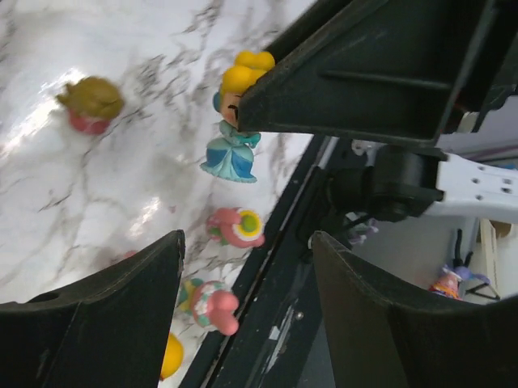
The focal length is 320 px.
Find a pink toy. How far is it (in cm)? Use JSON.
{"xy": [238, 226], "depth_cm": 30.1}
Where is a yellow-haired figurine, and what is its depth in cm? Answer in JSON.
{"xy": [229, 162], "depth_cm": 13.9}
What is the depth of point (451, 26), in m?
0.111
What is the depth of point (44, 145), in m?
0.251
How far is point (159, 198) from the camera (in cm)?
30.9
